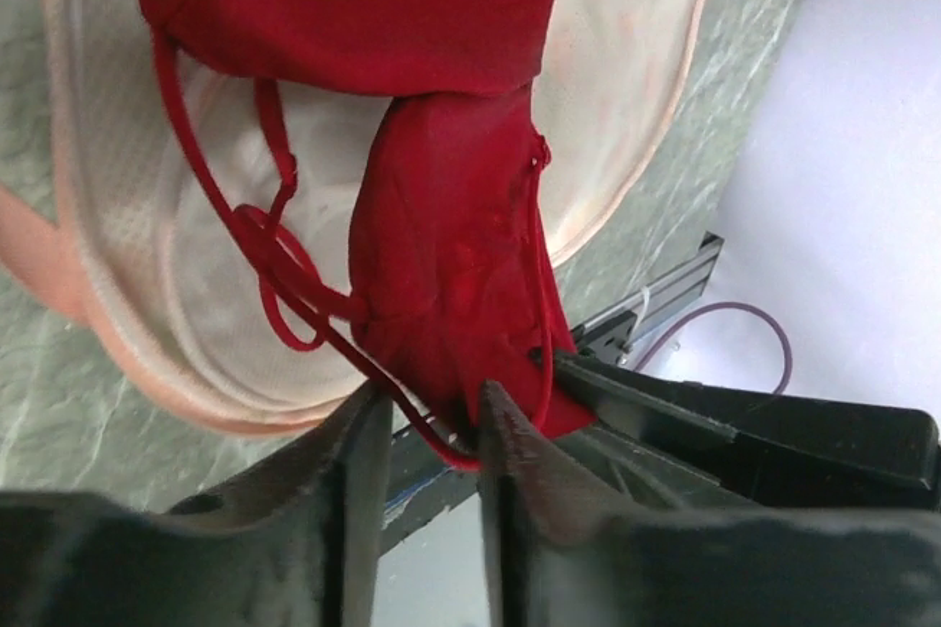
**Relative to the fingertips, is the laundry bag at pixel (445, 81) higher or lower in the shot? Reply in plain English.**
In the shot, the laundry bag at pixel (445, 81) appears higher than the fingertips.

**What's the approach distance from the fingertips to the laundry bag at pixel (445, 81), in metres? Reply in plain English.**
I'd say 0.065 m.

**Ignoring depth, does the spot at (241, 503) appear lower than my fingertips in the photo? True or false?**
True.

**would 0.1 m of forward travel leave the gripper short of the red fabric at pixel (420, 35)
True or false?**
False

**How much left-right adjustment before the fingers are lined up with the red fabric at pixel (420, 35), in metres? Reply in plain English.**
0.004 m to the left to line up with the red fabric at pixel (420, 35).

